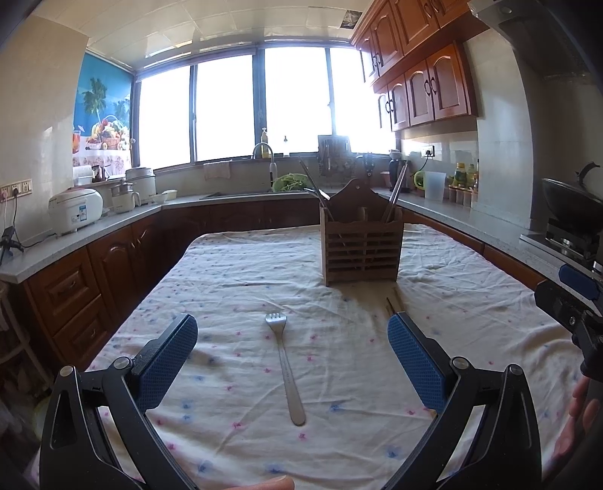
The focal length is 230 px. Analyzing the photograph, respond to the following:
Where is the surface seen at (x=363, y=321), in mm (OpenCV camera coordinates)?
(104, 104, 305)

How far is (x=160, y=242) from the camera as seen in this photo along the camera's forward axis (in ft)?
4.503

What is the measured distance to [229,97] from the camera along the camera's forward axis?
1.815 m

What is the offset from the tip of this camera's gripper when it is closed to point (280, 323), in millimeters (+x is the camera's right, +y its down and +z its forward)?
(-12, 65, 163)

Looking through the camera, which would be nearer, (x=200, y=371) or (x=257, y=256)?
(x=200, y=371)

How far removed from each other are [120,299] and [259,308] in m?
1.002

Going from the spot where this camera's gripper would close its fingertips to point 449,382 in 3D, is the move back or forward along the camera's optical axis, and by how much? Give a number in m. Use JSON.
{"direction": "back", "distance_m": 0.077}

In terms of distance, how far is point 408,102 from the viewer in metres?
1.192

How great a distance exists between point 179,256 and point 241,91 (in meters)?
1.591

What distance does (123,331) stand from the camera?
0.904ft

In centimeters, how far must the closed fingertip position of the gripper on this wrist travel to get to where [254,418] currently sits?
13.2

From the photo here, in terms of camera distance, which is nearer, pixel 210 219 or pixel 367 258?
pixel 367 258

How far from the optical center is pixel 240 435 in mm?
150

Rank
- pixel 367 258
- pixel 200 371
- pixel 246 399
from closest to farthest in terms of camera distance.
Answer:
pixel 246 399 < pixel 200 371 < pixel 367 258

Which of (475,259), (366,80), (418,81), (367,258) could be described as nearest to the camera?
(367,258)

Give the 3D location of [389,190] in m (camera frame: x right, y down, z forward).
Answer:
(0.683, -0.392, 1.458)

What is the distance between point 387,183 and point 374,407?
179.2cm

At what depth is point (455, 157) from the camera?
1.174 meters

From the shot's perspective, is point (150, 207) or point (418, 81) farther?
point (150, 207)

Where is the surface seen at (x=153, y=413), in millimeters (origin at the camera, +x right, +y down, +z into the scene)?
(-136, 165, 157)

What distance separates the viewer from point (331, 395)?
7.64 inches

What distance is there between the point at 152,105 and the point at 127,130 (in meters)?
0.366

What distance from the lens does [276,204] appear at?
1.395 metres

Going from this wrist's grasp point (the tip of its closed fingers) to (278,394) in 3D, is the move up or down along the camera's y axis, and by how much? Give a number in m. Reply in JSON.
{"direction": "down", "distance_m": 0.111}

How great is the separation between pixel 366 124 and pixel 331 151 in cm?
64.7

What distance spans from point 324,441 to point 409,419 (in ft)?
0.268

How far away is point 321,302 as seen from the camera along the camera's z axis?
1.185 ft
